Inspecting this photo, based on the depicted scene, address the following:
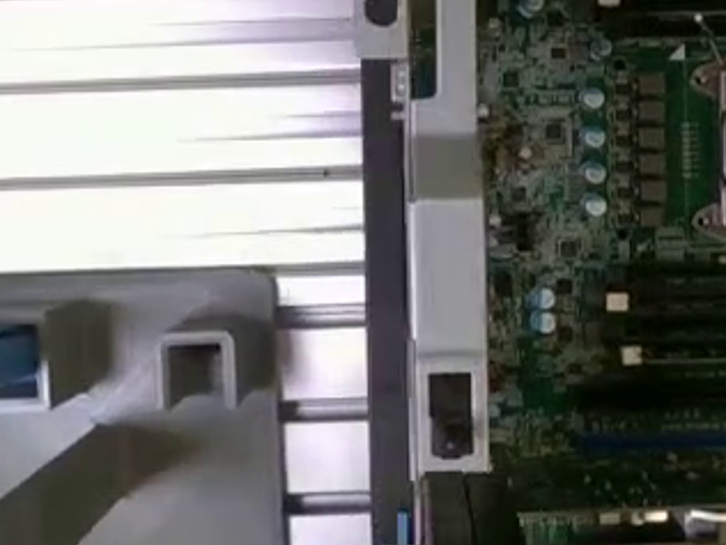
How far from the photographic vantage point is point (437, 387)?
209mm

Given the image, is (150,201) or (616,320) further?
(150,201)

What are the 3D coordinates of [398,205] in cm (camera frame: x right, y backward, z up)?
(1.4, -35.5, 2.6)

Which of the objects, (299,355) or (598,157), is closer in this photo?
(598,157)

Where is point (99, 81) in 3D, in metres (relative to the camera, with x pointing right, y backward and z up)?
(-0.109, -0.375, 0.079)

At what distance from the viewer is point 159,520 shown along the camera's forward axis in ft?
1.251

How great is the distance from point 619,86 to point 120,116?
203 millimetres

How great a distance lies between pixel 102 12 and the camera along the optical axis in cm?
37.3

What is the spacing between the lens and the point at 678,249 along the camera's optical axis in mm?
353

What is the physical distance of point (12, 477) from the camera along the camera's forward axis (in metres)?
0.381

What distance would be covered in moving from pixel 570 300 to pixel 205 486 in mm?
167

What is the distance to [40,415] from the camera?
0.380 metres

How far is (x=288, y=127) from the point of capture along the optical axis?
0.374m

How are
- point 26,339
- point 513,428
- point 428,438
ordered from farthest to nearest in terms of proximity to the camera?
point 513,428, point 26,339, point 428,438

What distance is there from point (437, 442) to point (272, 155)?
19.5 cm

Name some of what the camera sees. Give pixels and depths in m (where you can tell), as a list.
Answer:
- fixture [53,447]
- case wall [446,238]: 0.205 m

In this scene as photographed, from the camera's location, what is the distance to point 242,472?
0.379 m

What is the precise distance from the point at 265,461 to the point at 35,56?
19.3cm
